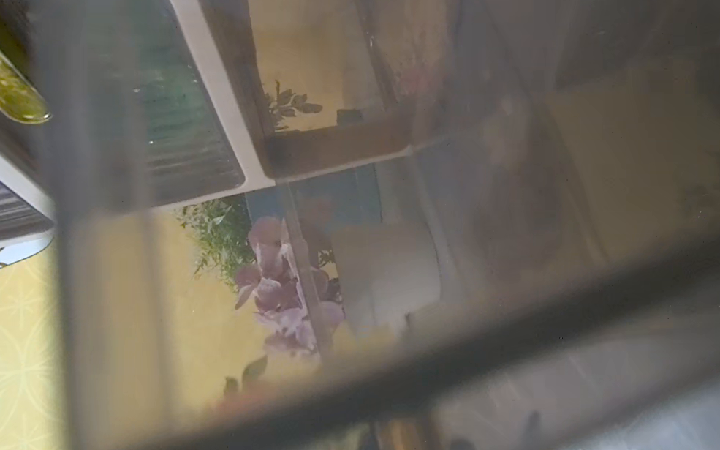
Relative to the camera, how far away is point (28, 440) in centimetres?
79.2

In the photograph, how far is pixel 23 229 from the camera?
0.702 ft

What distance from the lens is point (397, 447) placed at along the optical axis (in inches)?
4.19

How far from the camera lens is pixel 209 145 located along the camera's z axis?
0.644ft

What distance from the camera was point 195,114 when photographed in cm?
18.2

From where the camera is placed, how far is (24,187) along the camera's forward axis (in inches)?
7.56

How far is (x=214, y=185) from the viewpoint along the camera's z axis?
0.709 ft
